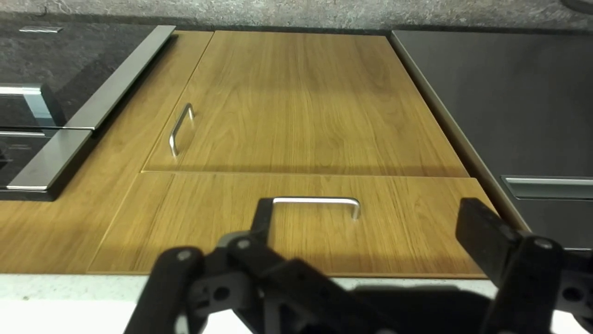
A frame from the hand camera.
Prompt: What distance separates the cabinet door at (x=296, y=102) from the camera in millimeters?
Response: 612 millimeters

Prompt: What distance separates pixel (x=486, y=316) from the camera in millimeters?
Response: 77 millimeters

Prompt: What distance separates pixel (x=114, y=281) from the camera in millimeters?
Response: 311 millimeters

